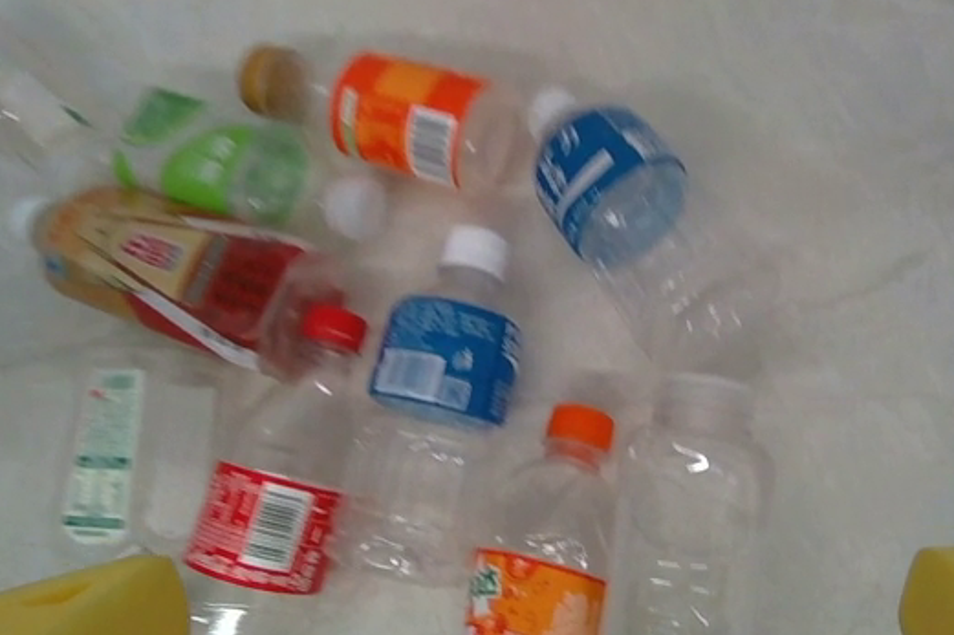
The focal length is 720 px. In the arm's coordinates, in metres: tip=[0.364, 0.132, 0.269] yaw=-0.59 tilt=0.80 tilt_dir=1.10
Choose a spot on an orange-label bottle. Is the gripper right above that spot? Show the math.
Orange-label bottle: at (398, 110)
Going straight down, the gripper lands at: (603, 576)
Gap right in the image ≈ -0.088 m
Gap up in the image ≈ 0.213 m
Image right, in the arm's axes = (cos(yaw), sin(yaw)) = (cos(-0.59), sin(-0.59)) = (0.831, -0.556)
Image up, in the arm's axes = (-sin(yaw), cos(yaw)) = (0.556, 0.831)
Move = gap right * image right + gap up * image up = -0.088 * (0.831, -0.556) + 0.213 * (0.556, 0.831) = (0.045, 0.226) m
New position = tip + move = (0.364, 0.132) + (0.045, 0.226) = (0.409, 0.358) m
Distance to move = sqrt(0.045^2 + 0.226^2) = 0.230 m
Lined up (within 0.02 m)? 0.230 >= 0.02, so no
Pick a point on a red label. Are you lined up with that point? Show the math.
Red label: at (264, 526)
Going straight down, the gripper lands at: (603, 576)
Gap right in the image ≈ -0.139 m
Gap up in the image ≈ 0.020 m
Image right, in the arm's axes = (cos(yaw), sin(yaw)) = (cos(-0.59), sin(-0.59)) = (0.831, -0.556)
Image up, in the arm's axes = (-sin(yaw), cos(yaw)) = (0.556, 0.831)
Move = gap right * image right + gap up * image up = -0.139 * (0.831, -0.556) + 0.020 * (0.556, 0.831) = (-0.104, 0.094) m
New position = tip + move = (0.364, 0.132) + (-0.104, 0.094) = (0.260, 0.226) m
Distance to move = sqrt((-0.104)^2 + 0.094^2) = 0.140 m
Lined up (within 0.02 m)? 0.140 >= 0.02, so no
